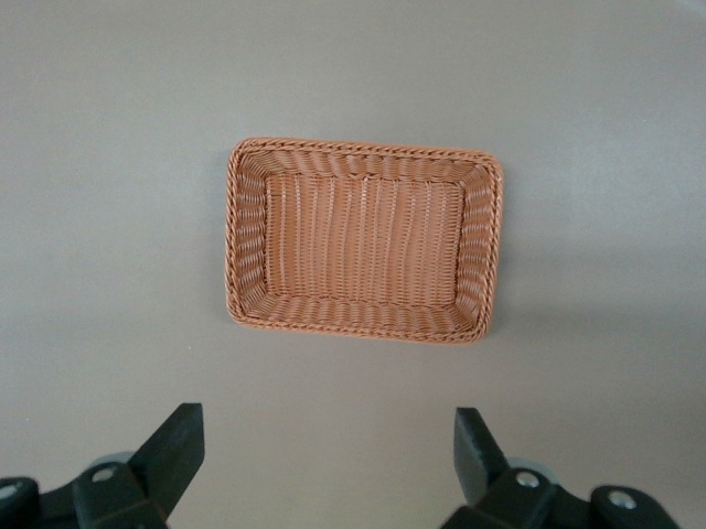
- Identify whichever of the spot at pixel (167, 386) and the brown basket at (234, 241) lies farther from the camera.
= spot at pixel (167, 386)
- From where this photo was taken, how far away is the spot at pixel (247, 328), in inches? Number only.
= 24.8
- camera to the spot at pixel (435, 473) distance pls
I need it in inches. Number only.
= 25.2
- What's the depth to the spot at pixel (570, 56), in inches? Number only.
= 22.2
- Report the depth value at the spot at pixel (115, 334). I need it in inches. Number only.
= 25.3
